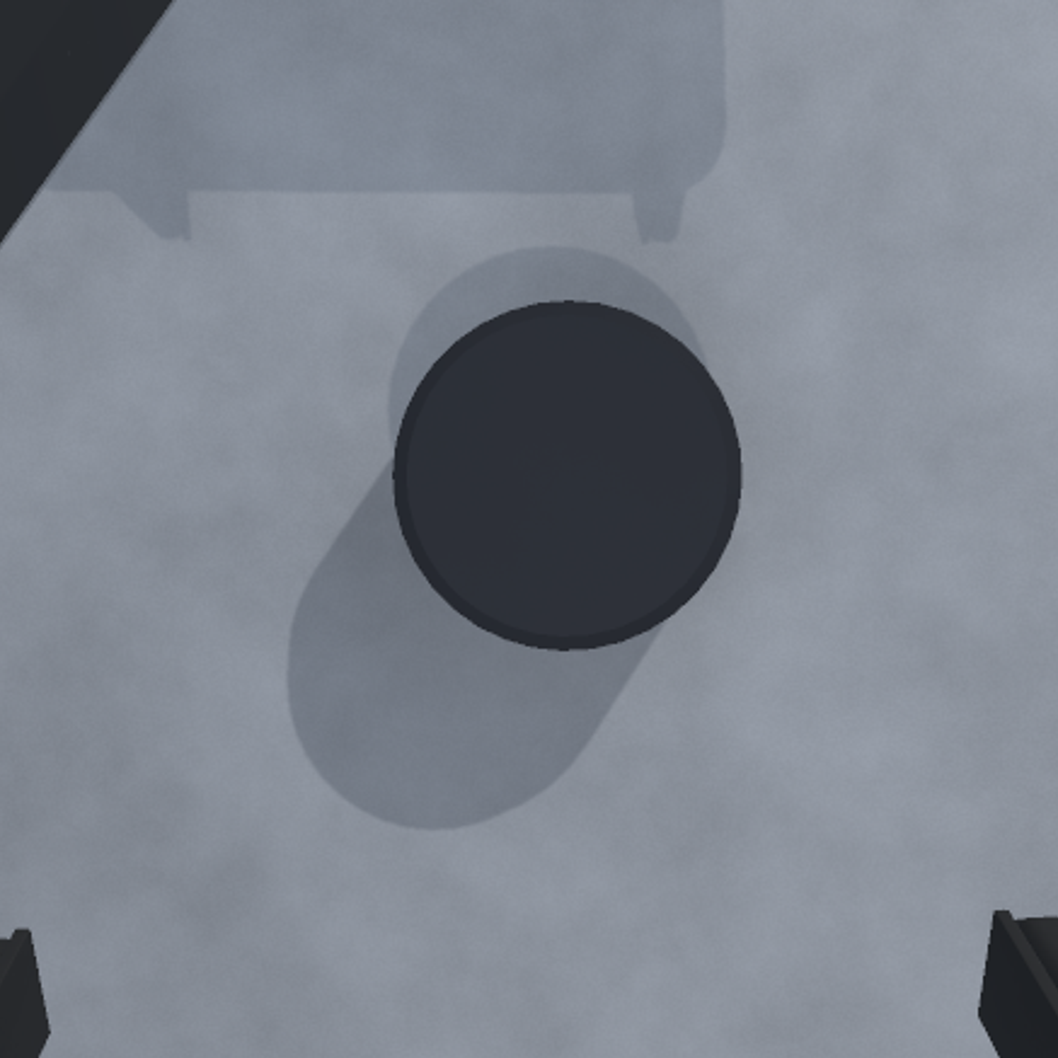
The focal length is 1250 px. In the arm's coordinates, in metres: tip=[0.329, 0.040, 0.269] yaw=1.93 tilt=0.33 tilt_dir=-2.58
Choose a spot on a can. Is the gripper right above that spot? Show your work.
Can: pixel (567, 475)
Spot straight below the gripper: (558, 688)
Offset right in the picture ≈ 0.004 m
Offset up in the picture ≈ 0.057 m
Picture right, in the arm's axes = (cos(yaw), sin(yaw)) = (cos(1.93), sin(1.93)) = (-0.352, 0.936)
Picture up, in the arm's axes = (-sin(yaw), cos(yaw)) = (-0.936, -0.352)
Move = offset right * picture right + offset up * picture up = 0.004 * (-0.352, 0.936) + 0.057 * (-0.936, -0.352) = (-0.055, -0.016) m
New position = tip + move = (0.329, 0.040) + (-0.055, -0.016) = (0.274, 0.024) m
Length of the move = sqrt((-0.055)^2 + (-0.016)^2) = 0.057 m
Lined up (within 0.02 m)? 0.057 >= 0.02, so no
